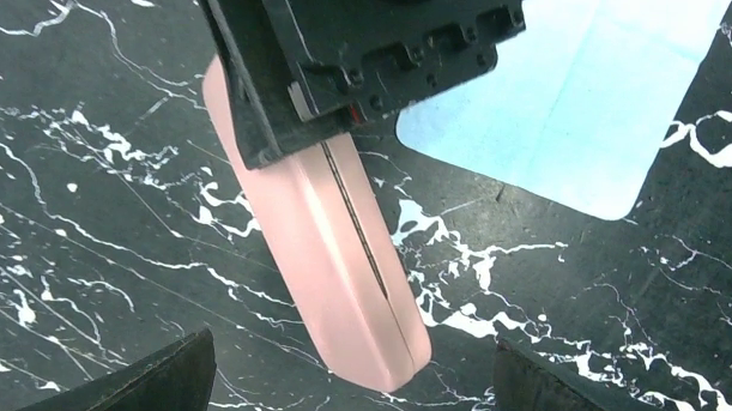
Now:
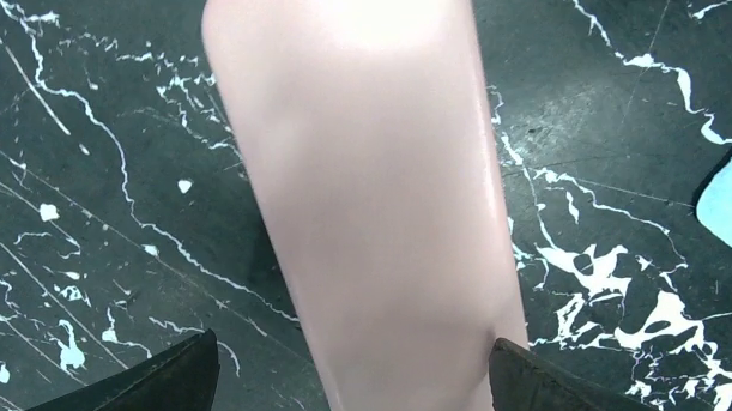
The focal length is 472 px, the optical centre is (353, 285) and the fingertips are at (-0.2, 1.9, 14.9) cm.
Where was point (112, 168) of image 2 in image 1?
[28, 184]
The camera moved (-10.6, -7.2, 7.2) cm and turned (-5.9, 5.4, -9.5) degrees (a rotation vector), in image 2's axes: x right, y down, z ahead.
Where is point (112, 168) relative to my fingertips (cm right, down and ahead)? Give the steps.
In image 1: (28, 184)
Lens distortion: small
With the camera's turn undone = (28, 184) rotated by (5.9, -5.4, 9.5) degrees = (-27, 60)
Shift in x = -27 − 112 = -139 px
Pixels from centre = -27 − 353 = -380 px
Depth = (focal length × move right − pixels from centre × move ahead) ÷ shift = (472 × (-10.6) − (-380) × 7.2) ÷ (-139) = (-5003.2 − (-2736)) ÷ (-139) = -2267.2 ÷ (-139) = 16.3 cm
Right of the camera = (x − centre x) × depth ÷ focal length = (112 − 353) × 16.3 ÷ 472 = -8.3 cm
Down from the camera = (y − centre y) × depth ÷ focal length = (168 − 285) × 16.3 ÷ 472 = -4.0 cm
From the fingertips = (right, down, depth) − fingertips = (-8.3, -4.0, 16.3) − (-0.2, 1.9, 14.9) = (-8.1, -5.9, 1.4) cm
Between the fingers? no
